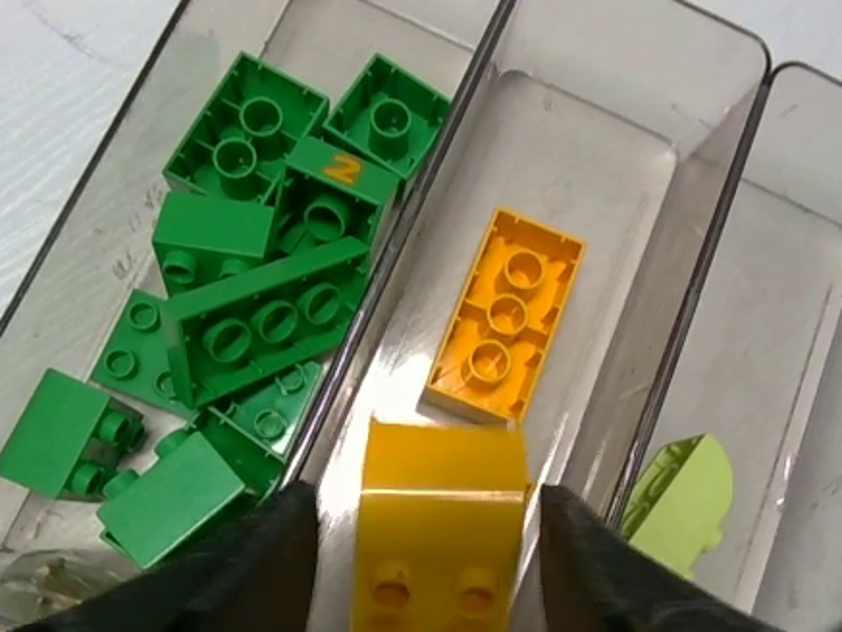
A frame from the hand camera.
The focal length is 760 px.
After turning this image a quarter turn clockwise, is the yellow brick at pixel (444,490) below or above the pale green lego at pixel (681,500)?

Above

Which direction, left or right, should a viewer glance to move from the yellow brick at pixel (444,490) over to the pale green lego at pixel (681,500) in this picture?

Right

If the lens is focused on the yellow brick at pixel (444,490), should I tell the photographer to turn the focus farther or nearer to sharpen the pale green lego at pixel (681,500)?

Farther

